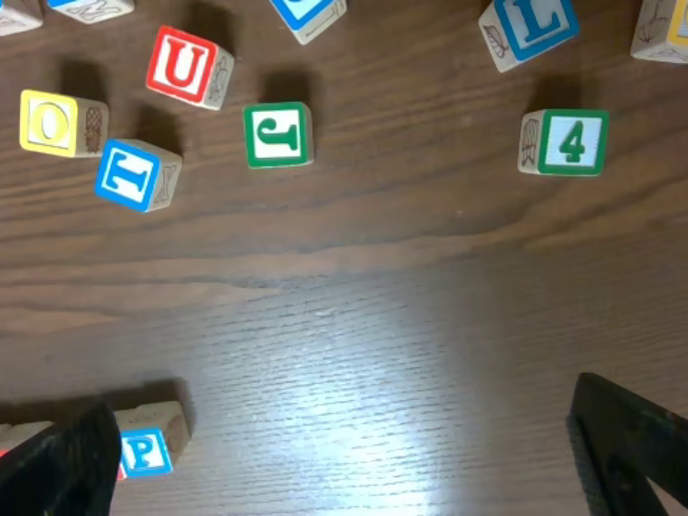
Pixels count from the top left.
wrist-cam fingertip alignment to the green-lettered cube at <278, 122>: 26mm left, 36mm up
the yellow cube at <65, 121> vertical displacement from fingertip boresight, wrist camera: 36mm up
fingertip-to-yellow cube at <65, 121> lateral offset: 134mm left
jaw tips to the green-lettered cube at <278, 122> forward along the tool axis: 159mm
